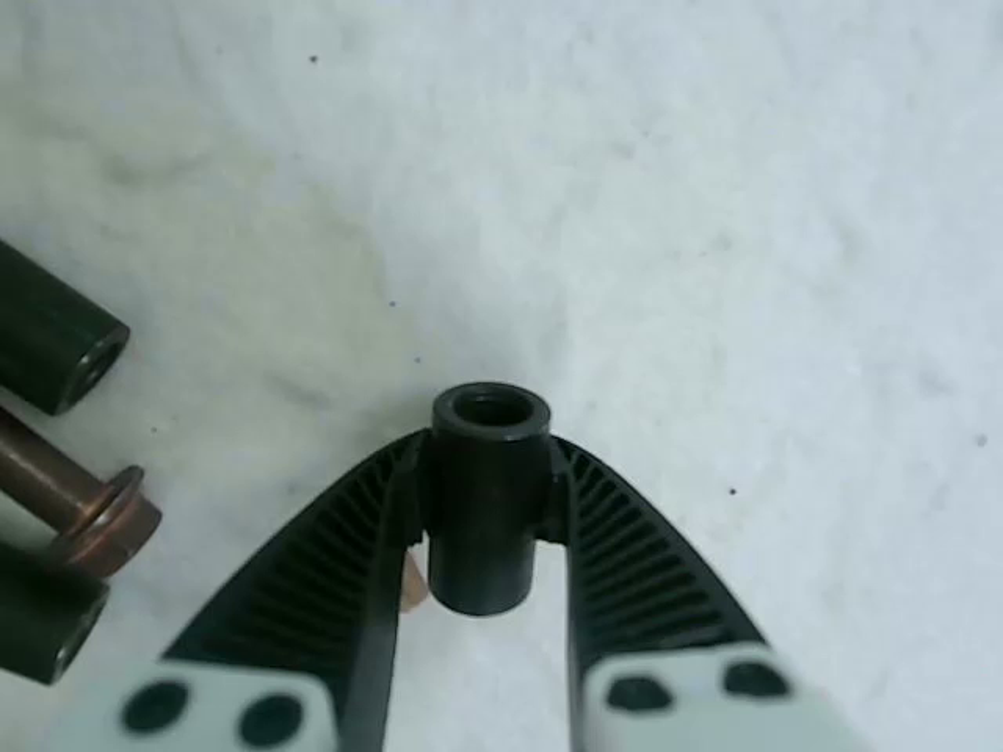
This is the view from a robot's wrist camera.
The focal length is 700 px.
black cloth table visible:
no
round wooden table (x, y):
not in this picture
